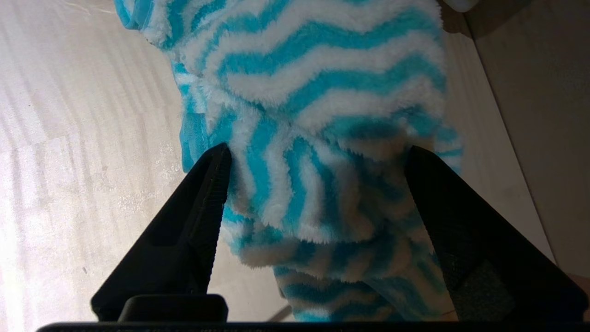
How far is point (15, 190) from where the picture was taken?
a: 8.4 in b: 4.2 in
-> a
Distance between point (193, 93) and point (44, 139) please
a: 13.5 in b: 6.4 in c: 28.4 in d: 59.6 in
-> b
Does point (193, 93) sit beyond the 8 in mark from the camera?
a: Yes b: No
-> b
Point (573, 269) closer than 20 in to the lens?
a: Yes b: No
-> a
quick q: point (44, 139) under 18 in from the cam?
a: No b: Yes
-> b
